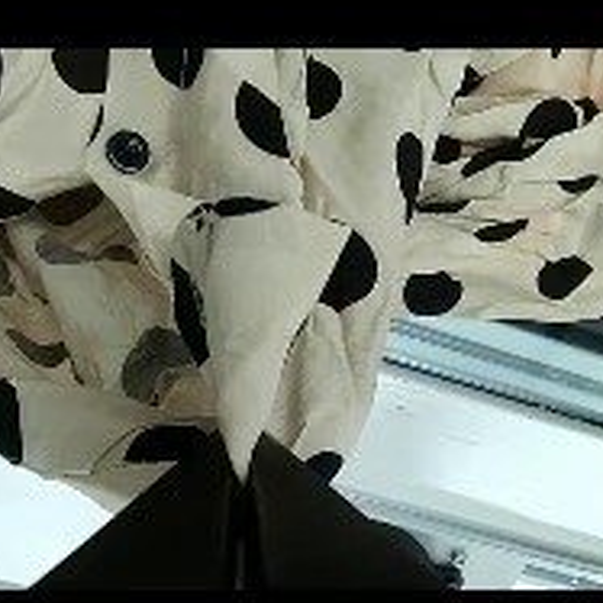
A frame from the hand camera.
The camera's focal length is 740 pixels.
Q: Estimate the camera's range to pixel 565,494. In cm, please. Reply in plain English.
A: Along the camera's viewing axis, pixel 565,494 is 50.0 cm out.
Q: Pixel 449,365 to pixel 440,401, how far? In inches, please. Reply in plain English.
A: Measured point to point, pixel 449,365 and pixel 440,401 are 0.9 in apart.
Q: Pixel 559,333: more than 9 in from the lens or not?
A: Yes
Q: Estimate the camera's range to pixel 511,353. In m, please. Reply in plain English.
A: Seen from the camera, pixel 511,353 lies at a depth of 0.458 m.
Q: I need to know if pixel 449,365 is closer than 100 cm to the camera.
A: Yes
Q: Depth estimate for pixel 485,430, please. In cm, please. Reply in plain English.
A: From the viewpoint of this photo, pixel 485,430 is 47.2 cm away.
